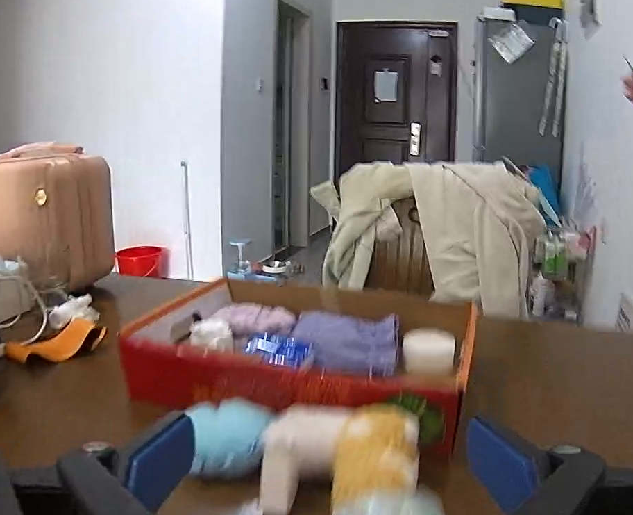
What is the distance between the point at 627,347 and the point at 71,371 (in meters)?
0.70

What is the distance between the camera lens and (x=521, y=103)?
2774mm

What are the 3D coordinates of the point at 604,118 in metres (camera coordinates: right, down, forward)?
(1.114, -0.565, 1.740)

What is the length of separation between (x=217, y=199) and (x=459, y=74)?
2.67 meters

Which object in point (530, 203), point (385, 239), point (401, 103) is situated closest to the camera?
point (530, 203)

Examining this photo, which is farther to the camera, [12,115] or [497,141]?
[12,115]

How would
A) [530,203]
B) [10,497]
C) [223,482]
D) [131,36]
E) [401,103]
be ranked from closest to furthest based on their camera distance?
[10,497] < [223,482] < [530,203] < [131,36] < [401,103]

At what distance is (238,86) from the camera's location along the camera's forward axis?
302.3cm

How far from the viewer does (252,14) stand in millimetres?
3093

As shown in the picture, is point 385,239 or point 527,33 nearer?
point 385,239

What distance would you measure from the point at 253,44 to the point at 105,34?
0.99 meters

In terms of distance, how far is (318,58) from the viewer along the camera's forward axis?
4.37 meters

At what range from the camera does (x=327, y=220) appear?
16.455 ft

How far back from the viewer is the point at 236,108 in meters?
3.04

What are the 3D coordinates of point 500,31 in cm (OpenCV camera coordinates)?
(105.6, -134.4, 269.0)

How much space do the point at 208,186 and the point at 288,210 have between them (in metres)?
1.26

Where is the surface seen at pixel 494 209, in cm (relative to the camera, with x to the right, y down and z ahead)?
(41.1, -11.5, 114.6)

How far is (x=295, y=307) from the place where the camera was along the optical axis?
24.89 inches

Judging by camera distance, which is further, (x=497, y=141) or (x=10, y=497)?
(x=497, y=141)

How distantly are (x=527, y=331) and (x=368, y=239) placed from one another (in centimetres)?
61.7

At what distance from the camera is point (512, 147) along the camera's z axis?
2.87 meters

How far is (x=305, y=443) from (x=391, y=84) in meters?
4.64

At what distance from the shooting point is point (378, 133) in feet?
15.50
